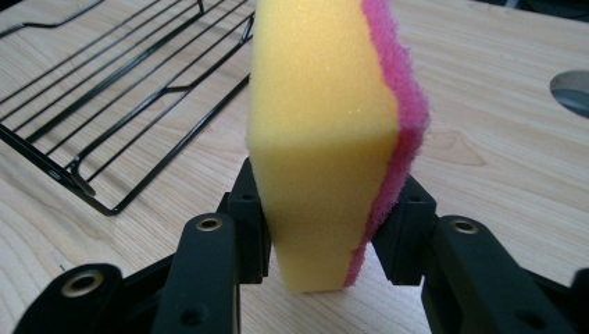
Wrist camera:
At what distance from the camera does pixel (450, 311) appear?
6.5cm.
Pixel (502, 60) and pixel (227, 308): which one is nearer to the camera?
Pixel (227, 308).
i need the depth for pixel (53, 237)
17.4cm.
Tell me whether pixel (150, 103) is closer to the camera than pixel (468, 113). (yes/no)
No.
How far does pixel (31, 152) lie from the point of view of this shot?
15.2cm.
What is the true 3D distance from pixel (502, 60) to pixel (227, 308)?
26.4cm.
